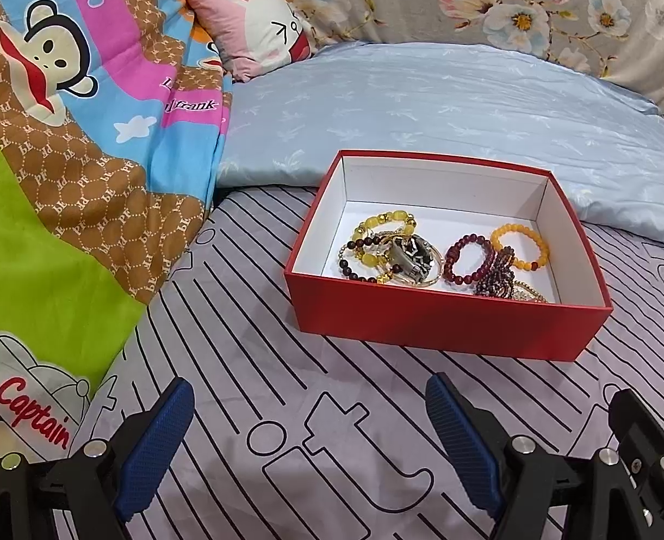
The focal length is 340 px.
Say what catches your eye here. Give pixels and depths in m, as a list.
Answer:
- pink bunny pillow (253, 35): 0.685 m

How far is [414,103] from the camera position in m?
0.504

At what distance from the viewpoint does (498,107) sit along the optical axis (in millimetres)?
501

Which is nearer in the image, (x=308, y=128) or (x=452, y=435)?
(x=452, y=435)

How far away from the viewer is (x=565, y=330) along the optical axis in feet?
0.612

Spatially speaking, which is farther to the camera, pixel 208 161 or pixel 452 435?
pixel 208 161

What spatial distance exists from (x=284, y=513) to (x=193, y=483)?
2.53 inches

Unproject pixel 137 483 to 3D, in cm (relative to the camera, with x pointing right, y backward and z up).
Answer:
(-4.4, -5.6, -4.9)

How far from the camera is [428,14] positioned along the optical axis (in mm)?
781

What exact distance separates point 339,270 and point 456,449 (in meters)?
0.227

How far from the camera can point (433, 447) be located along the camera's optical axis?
0.606 feet

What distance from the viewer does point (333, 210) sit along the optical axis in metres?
0.329

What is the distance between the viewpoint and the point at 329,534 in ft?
0.498

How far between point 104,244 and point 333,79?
569 mm

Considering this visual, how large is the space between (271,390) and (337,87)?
0.578m

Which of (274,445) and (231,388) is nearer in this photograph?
(274,445)

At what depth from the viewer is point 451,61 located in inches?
29.69

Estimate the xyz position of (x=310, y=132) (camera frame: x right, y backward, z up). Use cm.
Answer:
(-2.7, -43.7, 19.1)
